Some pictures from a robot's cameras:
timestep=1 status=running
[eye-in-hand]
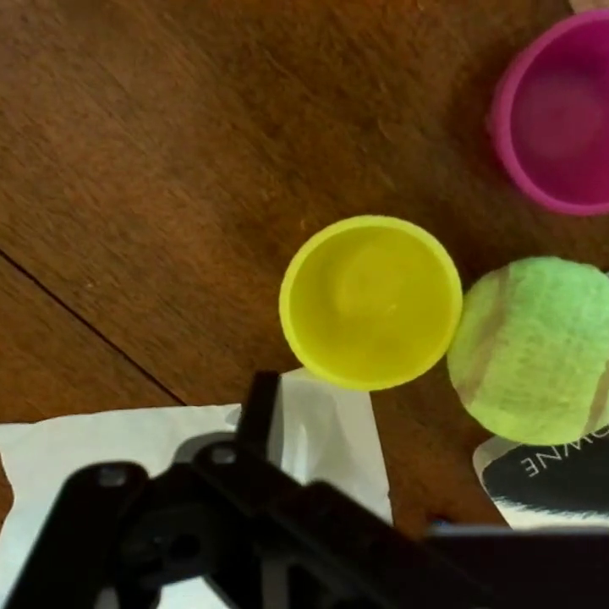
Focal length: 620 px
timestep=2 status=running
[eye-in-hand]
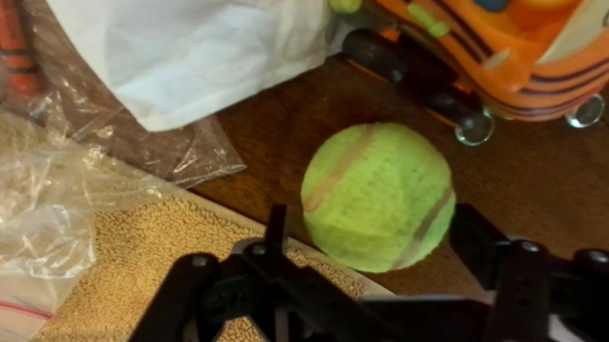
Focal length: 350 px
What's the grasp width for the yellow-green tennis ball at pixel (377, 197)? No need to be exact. 0.06 m
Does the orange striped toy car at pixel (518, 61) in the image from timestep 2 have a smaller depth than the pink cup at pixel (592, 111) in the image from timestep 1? Yes
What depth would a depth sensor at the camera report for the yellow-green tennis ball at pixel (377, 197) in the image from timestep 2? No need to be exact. 0.14 m
